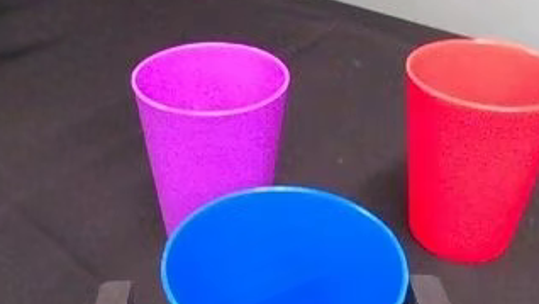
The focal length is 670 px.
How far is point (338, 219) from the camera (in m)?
0.196
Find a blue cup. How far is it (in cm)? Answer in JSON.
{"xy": [285, 281], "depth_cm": 21.4}
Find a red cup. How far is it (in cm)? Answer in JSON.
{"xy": [475, 191], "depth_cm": 26.6}
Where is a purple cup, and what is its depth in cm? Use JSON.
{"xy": [211, 97], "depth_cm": 30.6}
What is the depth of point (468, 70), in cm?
30.2
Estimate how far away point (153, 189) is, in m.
0.340
